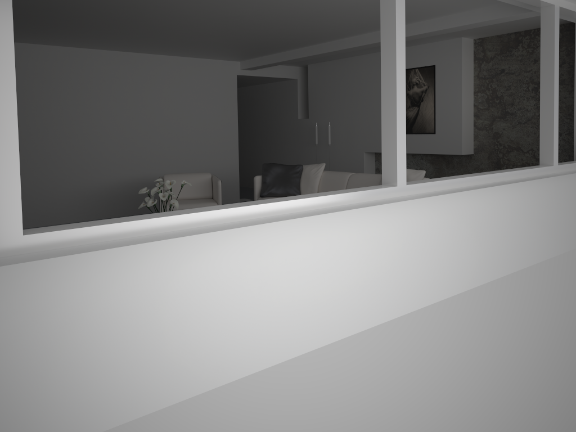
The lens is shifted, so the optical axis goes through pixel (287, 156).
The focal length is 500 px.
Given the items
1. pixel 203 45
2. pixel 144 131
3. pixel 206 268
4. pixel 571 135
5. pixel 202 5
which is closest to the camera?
pixel 206 268

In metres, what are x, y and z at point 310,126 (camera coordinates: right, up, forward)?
(0.43, 0.56, 9.41)

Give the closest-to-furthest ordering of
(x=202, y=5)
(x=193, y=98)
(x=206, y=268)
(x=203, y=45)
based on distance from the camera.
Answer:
(x=206, y=268) < (x=202, y=5) < (x=203, y=45) < (x=193, y=98)

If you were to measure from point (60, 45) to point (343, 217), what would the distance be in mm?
5624

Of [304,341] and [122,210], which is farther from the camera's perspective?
[122,210]

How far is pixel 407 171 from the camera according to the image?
5488 mm

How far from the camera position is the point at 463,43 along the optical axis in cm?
687

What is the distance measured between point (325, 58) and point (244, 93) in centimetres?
295

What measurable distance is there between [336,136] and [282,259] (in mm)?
6353

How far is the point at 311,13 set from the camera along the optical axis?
17.3ft

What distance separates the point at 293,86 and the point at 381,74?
23.1 ft

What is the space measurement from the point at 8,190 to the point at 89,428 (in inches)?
44.6

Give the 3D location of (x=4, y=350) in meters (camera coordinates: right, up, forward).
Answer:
(-1.06, -0.72, 1.85)

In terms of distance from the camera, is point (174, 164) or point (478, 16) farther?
point (174, 164)

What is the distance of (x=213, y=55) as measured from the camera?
8.08 meters

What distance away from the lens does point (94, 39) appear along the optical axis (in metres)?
6.51

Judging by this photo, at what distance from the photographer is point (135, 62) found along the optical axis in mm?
7621

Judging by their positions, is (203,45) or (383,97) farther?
(203,45)

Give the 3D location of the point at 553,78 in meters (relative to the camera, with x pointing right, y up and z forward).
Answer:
(2.11, 0.62, 3.94)

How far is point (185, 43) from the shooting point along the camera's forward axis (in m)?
6.88

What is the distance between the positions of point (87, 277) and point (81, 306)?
0.12 meters

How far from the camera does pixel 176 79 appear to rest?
26.4 ft

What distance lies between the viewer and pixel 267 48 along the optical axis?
7.47 meters
